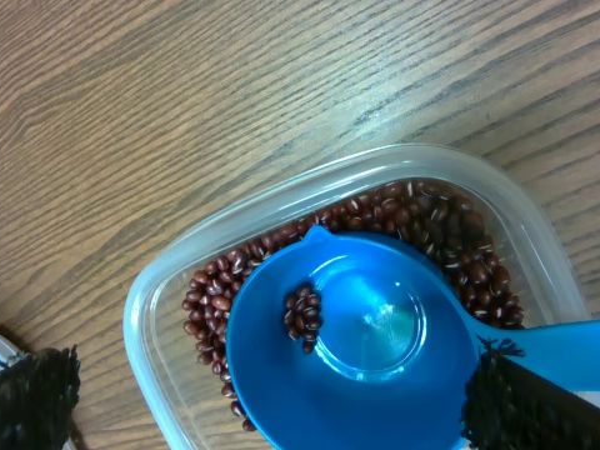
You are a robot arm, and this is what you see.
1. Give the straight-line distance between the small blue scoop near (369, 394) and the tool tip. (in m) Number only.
0.094
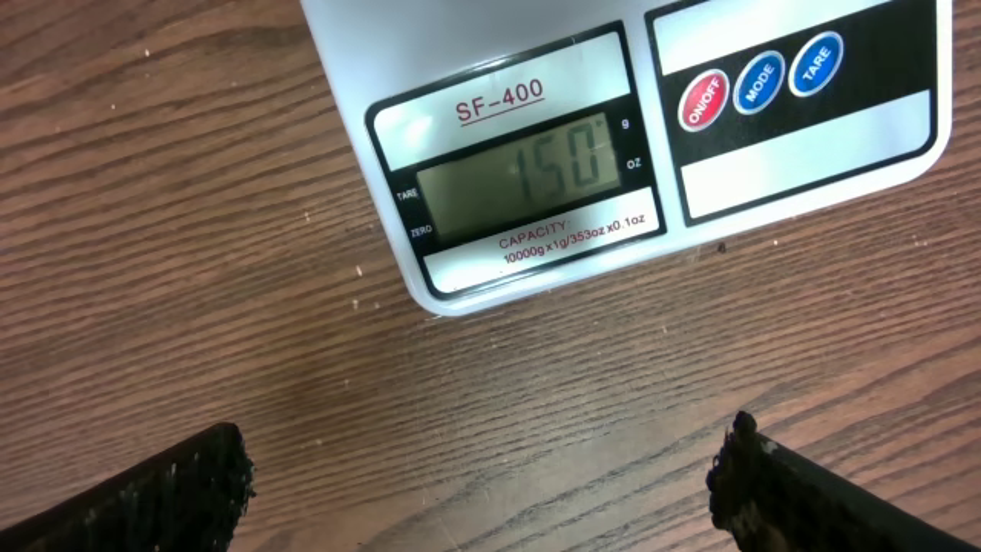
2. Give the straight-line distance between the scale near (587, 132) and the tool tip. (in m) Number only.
0.083
